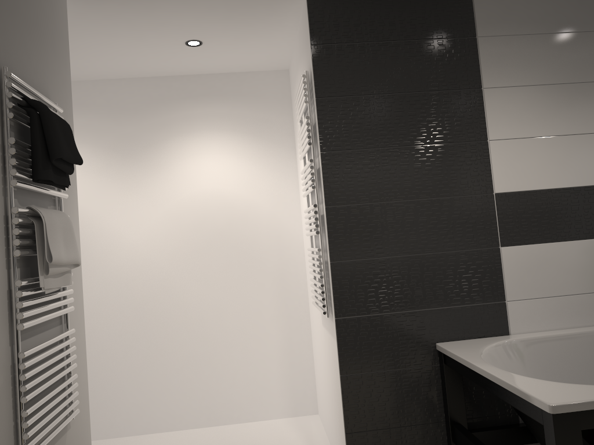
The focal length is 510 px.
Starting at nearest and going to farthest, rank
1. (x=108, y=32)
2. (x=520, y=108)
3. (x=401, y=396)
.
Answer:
(x=401, y=396) → (x=520, y=108) → (x=108, y=32)

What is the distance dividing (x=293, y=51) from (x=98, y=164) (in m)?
1.59

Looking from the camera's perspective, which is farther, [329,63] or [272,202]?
[272,202]

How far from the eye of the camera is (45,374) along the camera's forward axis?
1779 millimetres

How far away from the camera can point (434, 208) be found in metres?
2.64

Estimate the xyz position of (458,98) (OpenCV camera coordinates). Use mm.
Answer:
(848, -562, 2700)

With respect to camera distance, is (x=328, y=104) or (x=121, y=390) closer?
(x=328, y=104)

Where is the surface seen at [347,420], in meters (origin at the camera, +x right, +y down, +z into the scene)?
(0.25, 1.06, 2.52)

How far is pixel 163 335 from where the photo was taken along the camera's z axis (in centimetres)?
363

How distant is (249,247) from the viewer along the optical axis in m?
3.73

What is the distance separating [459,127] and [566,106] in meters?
0.60

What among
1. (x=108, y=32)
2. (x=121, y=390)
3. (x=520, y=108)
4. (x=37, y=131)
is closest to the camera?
(x=37, y=131)

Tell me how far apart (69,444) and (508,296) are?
2.14 metres

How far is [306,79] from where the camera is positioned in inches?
106

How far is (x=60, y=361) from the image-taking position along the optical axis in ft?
6.64

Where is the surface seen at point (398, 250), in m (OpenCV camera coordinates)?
(0.52, 0.23, 2.61)

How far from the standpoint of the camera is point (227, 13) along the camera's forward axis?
283cm

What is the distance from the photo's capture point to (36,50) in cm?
204

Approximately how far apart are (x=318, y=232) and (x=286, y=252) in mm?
1144

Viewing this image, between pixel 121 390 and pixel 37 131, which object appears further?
pixel 121 390

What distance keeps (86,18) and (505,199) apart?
2.42 m

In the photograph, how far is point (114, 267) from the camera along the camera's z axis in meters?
3.63

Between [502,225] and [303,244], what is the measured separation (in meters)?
1.51
